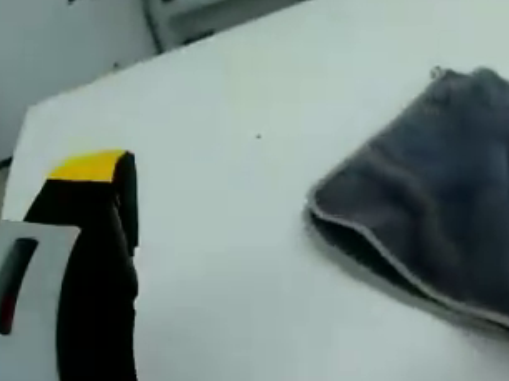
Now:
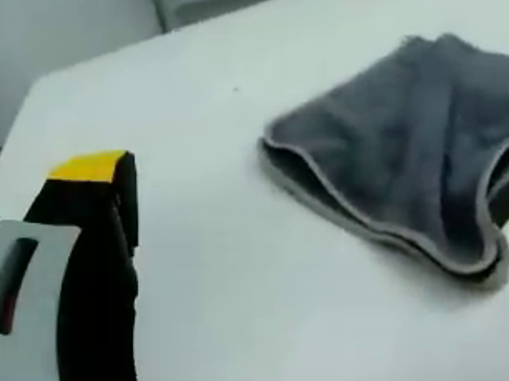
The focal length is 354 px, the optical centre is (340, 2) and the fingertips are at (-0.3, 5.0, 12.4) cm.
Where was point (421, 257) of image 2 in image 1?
out of view
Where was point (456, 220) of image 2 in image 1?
out of view
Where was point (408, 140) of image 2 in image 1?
[473, 207]
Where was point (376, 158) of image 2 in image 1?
[442, 229]
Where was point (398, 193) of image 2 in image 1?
[477, 272]
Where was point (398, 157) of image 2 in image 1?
[467, 228]
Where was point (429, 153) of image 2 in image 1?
[503, 227]
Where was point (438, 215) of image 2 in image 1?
out of view
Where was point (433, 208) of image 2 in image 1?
out of view
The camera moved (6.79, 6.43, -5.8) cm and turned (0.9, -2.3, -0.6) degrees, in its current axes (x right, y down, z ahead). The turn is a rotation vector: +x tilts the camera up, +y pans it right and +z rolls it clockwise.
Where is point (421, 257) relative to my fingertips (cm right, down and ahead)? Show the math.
Same point in image 1: out of view, so can't triangulate
Depth by eye ≈ 18.8 cm
Right of the camera ≈ 5.5 cm
Down from the camera ≈ 17.1 cm
From the fingertips = (right, down, depth) - fingertips = (5.5, 17.1, 18.8) - (-0.3, 5.0, 12.4) = (5.8, 12.1, 6.4) cm
Between the fingers? no
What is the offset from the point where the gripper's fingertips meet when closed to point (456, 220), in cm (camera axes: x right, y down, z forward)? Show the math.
Same point in image 1: out of view, so can't triangulate
Depth by eye ≈ 20.8 cm
Right of the camera ≈ 8.3 cm
Down from the camera ≈ 15.6 cm
From the fingertips = (right, down, depth) - fingertips = (8.3, 15.6, 20.8) - (-0.3, 5.0, 12.4) = (8.6, 10.6, 8.4) cm
Between the fingers? no
